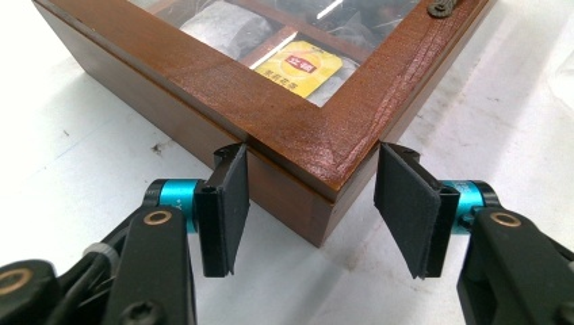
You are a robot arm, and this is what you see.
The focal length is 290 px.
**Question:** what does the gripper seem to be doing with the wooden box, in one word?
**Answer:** grasping

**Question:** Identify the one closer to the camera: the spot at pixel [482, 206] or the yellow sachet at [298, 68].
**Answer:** the spot at pixel [482, 206]

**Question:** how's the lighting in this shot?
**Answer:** bright, with some glare

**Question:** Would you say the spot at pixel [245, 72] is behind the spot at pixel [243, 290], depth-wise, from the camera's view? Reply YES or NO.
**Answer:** NO

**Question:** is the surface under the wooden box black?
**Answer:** no, the surface under the box is white.

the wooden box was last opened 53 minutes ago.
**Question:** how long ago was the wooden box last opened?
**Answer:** 53 minutes ago

